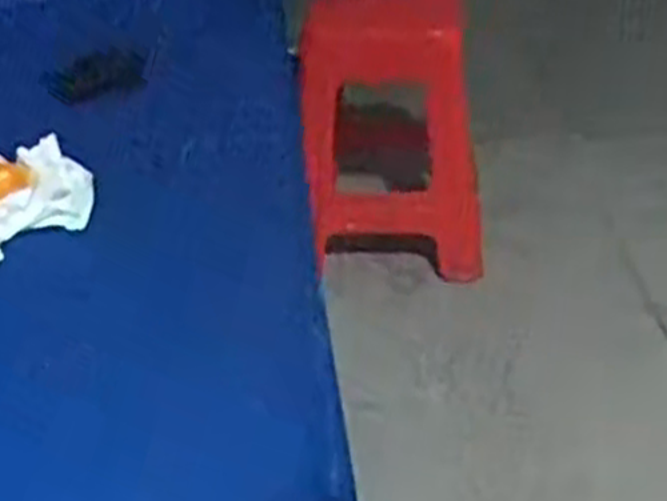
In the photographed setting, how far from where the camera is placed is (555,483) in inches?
59.81

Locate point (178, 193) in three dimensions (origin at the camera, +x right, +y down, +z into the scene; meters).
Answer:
(-0.137, -0.050, 0.920)

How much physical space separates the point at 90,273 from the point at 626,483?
93.8cm

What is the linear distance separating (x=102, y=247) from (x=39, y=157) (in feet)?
0.335

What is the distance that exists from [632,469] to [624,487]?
3.0cm

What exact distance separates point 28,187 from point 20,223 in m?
0.037

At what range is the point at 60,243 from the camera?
0.873m

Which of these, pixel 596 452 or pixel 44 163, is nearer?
pixel 44 163

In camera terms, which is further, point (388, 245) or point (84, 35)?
point (388, 245)

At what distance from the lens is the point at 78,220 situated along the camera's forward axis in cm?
87.3

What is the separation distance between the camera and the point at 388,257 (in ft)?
6.423

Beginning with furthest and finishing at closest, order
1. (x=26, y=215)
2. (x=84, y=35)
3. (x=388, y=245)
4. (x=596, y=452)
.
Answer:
1. (x=388, y=245)
2. (x=596, y=452)
3. (x=26, y=215)
4. (x=84, y=35)

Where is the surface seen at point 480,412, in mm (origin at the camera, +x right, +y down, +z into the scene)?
(270, 298, 1927)

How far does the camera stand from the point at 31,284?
0.858m

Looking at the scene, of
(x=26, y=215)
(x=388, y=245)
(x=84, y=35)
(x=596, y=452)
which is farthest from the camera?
(x=388, y=245)

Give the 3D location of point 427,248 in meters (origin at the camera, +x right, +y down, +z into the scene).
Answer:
(0.168, -0.003, 1.882)

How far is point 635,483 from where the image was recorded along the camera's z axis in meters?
1.515

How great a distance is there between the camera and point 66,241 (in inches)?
34.52

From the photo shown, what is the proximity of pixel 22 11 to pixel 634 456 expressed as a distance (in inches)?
44.53

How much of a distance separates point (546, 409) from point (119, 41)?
4.773ft

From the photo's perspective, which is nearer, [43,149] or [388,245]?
[43,149]

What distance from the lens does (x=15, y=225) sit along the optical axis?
0.857 metres

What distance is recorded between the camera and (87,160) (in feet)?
2.984
